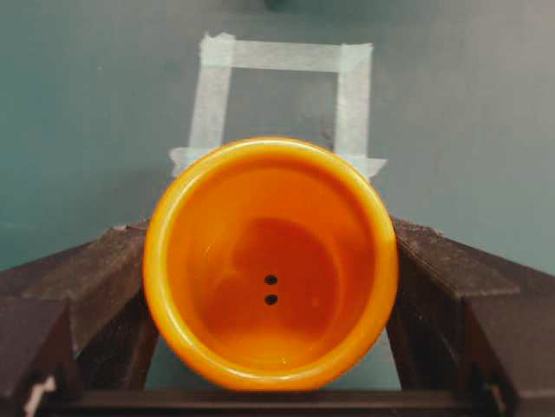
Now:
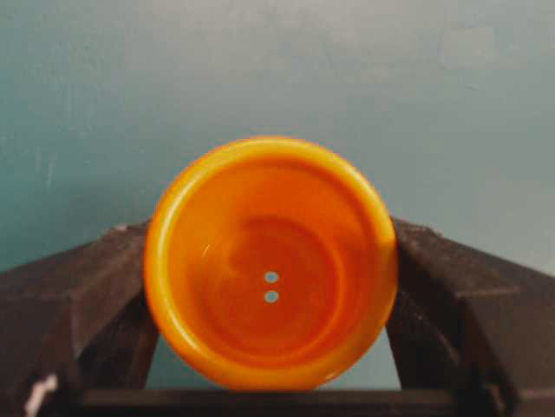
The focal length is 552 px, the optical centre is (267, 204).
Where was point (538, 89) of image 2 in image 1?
out of view
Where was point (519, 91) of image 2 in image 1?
out of view
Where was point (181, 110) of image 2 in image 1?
out of view
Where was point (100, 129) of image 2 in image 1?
out of view
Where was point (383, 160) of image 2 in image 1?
out of view
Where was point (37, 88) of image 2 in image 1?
out of view
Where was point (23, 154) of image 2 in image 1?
out of view
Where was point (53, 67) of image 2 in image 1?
out of view
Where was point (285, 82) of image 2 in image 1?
out of view
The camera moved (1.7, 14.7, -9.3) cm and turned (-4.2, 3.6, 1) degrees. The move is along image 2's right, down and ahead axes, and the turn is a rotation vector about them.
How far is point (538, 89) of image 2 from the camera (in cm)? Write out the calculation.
In image 1: out of view, so can't triangulate
Depth by eye: about 23.9 cm
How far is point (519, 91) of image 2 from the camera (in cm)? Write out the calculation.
In image 1: out of view, so can't triangulate
Depth by eye: about 23.8 cm
